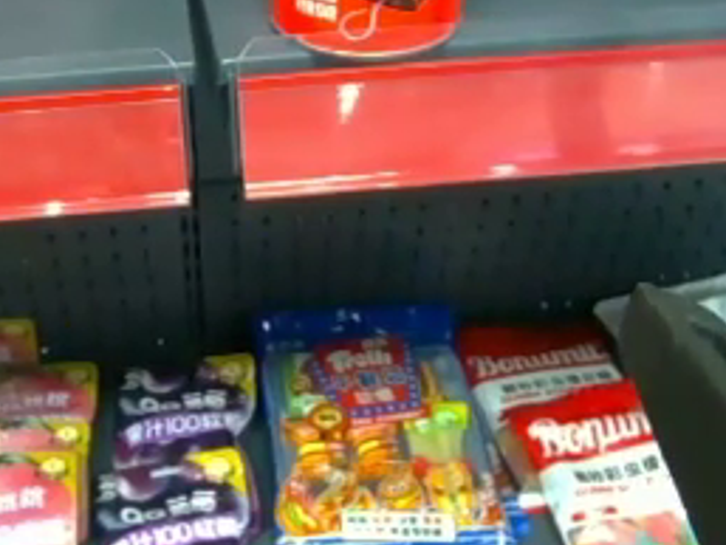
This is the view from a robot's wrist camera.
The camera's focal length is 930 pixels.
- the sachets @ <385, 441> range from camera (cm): 67
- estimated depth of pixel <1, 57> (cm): 30
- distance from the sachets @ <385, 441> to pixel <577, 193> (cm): 26
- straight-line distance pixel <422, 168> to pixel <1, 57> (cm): 15
